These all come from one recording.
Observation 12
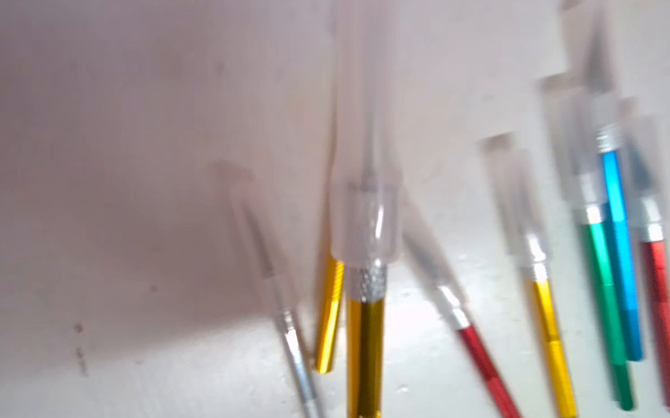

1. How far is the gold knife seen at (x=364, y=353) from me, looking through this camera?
roughly 8 cm
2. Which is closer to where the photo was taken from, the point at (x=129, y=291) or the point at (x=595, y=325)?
the point at (x=129, y=291)
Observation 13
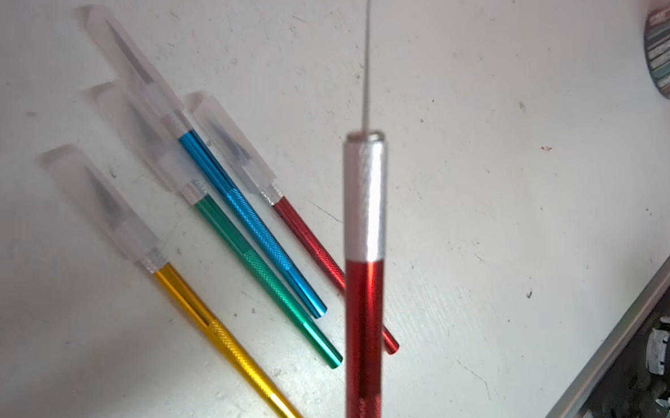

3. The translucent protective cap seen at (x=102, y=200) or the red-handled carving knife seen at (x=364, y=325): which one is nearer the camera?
the red-handled carving knife
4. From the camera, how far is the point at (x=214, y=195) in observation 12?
roughly 12 cm
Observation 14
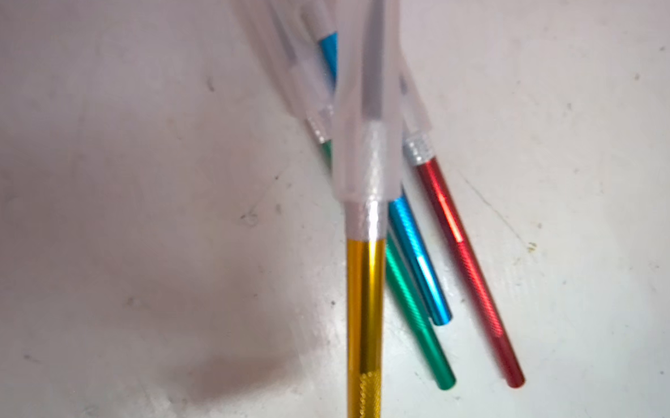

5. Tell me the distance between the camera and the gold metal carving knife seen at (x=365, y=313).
roughly 8 cm
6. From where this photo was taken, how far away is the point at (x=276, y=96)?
roughly 11 cm
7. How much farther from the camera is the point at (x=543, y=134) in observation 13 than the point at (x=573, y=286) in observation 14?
12 cm
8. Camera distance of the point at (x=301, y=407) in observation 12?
roughly 14 cm
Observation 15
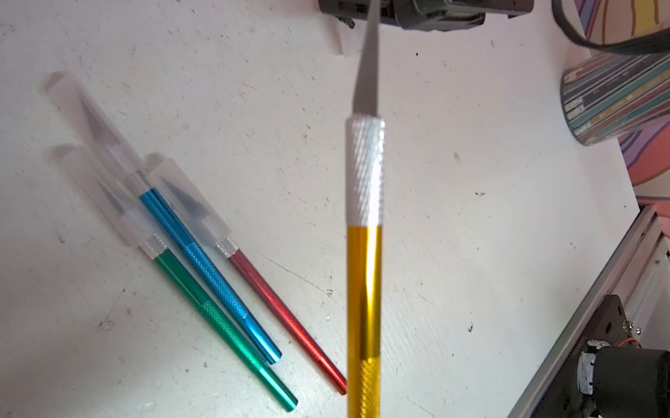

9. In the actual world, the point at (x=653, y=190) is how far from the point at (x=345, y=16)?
roughly 51 cm
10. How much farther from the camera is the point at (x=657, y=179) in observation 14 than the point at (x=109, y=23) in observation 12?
4 cm
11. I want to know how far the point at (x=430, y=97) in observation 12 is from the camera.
roughly 13 cm
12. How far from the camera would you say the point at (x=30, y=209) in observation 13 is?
roughly 14 cm
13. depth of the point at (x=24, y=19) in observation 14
roughly 10 cm
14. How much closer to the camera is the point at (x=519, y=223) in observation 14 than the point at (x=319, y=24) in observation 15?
10 cm
